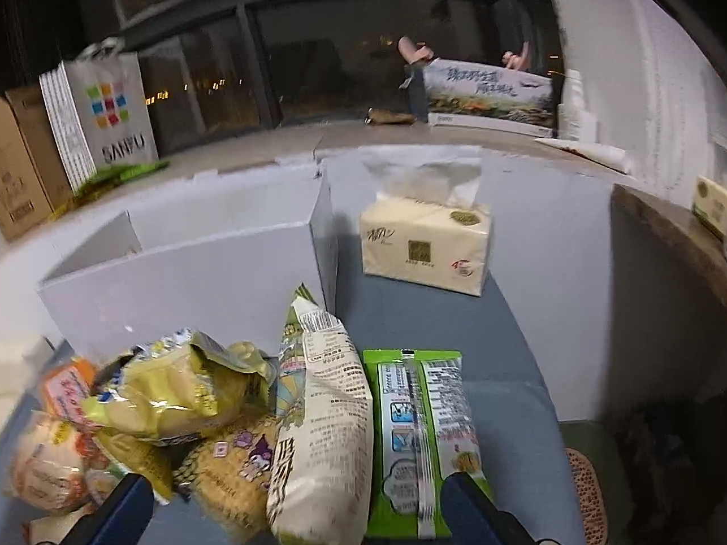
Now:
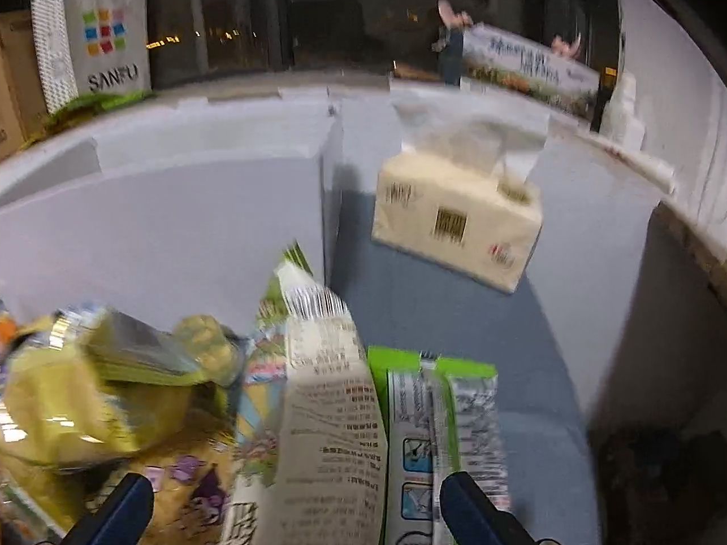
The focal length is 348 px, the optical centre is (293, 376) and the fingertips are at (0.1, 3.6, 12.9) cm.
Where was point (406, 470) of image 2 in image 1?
[393, 421]
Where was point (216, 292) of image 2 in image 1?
[249, 326]
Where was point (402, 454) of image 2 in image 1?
[390, 412]
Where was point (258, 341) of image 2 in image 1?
[285, 351]
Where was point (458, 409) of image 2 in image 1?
[429, 380]
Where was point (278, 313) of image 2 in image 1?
[296, 331]
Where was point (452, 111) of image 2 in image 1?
[406, 162]
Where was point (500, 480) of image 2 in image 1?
[463, 422]
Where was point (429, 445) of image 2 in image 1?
[409, 405]
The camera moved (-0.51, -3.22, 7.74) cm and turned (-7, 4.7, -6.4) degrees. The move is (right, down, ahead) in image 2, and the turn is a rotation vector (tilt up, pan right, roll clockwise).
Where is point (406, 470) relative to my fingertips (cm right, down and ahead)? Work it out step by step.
Same point in image 1: (393, 421)
Lens distortion: small
Corrected for the turn = (393, 421) rotated by (7, -4.7, 6.4) degrees = (359, 387)
Shift in y = 387 - 470 = -83 px
Pixels from centre = 387 - 376 = 11 px
Depth = (focal length * move down - pixels from centre * move ahead) / shift = (348 * (-3.22) - 11 * 7.74) / (-83) = (-1120.56 - 85.14) / (-83) = -1205.7 / (-83) = 14.5 cm
Right of the camera ~ 5.1 cm
Down from the camera ~ 4.2 cm
Offset = (right, down, depth) - fingertips = (5.1, 4.2, 14.5) - (0.1, 3.6, 12.9) = (5.0, 0.6, 1.6) cm
Would the fingertips close on that exact spot? maybe
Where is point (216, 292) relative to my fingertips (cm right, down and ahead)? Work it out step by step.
Same point in image 1: (249, 326)
Lens distortion: too large to triangulate
Depth ~ 18.9 cm
Right of the camera ~ -4.3 cm
Down from the camera ~ -4.8 cm
Offset = (right, down, depth) - fingertips = (-4.3, -4.8, 18.9) - (0.1, 3.6, 12.9) = (-4.4, -8.4, 6.0) cm
Would the fingertips close on that exact spot? no
